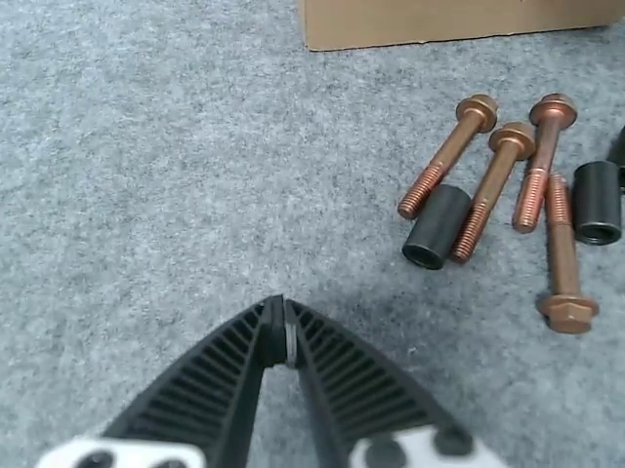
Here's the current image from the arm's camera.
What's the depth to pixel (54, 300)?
The depth is 18 centimeters.
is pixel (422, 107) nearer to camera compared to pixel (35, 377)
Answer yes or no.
no
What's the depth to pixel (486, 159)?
Somewhere near 22 centimeters.
